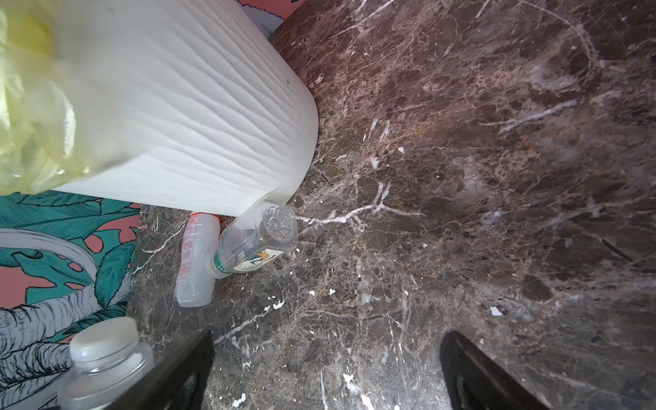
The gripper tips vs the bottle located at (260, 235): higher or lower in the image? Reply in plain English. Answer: In the image, the gripper tips appear lower than the bottle located at (260, 235).
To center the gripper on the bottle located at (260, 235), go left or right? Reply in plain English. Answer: Relative to my fingers, the bottle located at (260, 235) is on my left.
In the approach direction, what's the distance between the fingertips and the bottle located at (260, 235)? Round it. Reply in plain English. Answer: The bottle located at (260, 235) lies ahead of the gripper tips, along the gripper axis, by 0.15m.
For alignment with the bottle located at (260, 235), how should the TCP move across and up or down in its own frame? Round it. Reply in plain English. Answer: To line the gripper up with the bottle located at (260, 235) in its own frame, it should move 0.07m left and 0.05m down.
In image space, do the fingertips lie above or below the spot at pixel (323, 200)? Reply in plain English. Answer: In the frame, the fingertips are below the spot at pixel (323, 200).
